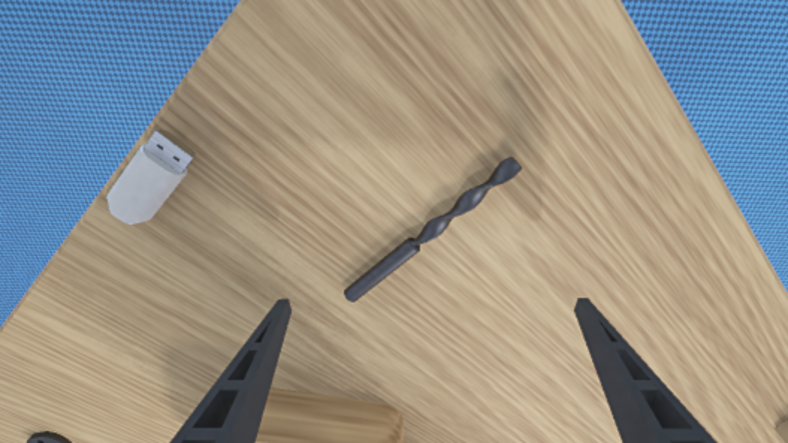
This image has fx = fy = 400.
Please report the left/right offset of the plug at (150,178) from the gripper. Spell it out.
Left by ten centimetres
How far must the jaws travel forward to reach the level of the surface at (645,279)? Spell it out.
Three centimetres
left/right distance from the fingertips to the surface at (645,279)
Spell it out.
Right by ten centimetres
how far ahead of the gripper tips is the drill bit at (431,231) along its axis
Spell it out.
Three centimetres
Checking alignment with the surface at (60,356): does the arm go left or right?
Left
